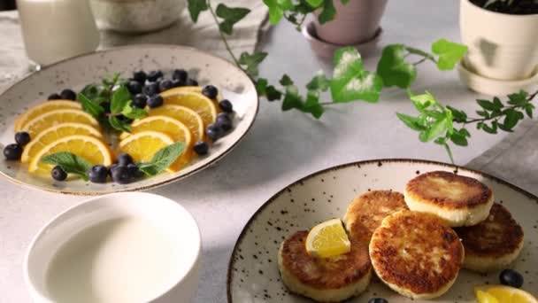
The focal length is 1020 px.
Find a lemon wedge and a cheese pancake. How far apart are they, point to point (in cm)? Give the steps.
Lemon wedge: pixel (327, 239), depth ~ 76.5 cm
Cheese pancake: pixel (416, 254), depth ~ 75.6 cm
Gap across the image ~ 6.6 cm
Depth gap = 76.5 - 75.6 = 0.9 cm
Total distance = sqrt(gap across the image**2 + depth gap**2) = sqrt(6.6**2 + 0.9**2) = 6.7 cm
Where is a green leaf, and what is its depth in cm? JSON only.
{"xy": [353, 78], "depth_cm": 99.7}
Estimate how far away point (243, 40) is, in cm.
117.0
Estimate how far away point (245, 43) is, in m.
1.162
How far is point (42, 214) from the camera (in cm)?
88.8
